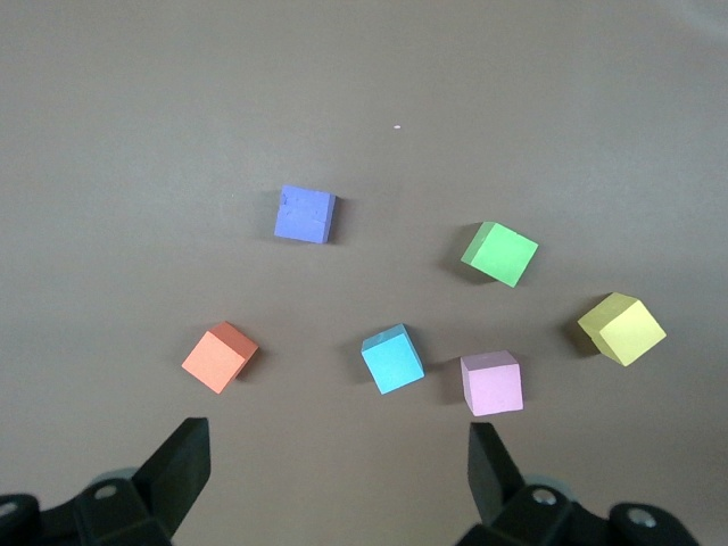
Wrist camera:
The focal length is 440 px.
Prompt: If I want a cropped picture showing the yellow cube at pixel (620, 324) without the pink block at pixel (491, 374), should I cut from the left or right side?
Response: left

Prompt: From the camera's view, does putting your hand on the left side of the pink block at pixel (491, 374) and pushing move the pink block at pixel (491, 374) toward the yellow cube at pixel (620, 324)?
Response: yes

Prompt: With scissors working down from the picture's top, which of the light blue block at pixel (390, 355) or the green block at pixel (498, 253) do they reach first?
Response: the green block

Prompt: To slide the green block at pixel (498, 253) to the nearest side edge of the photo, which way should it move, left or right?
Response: right

